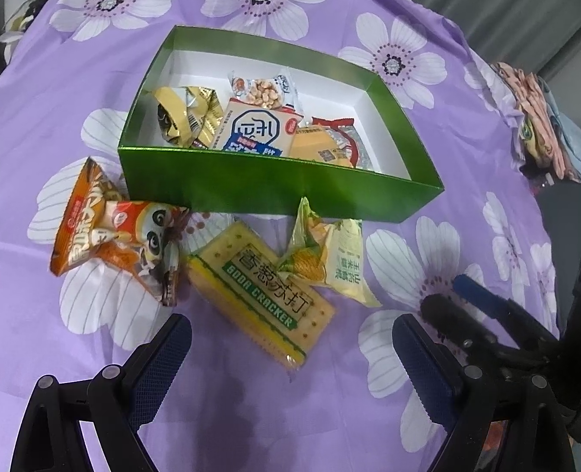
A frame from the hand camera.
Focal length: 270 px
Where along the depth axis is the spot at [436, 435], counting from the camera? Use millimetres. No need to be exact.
174 mm.
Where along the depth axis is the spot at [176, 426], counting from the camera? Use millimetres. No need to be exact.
124 mm.
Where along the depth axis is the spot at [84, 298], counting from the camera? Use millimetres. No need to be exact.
137 mm.
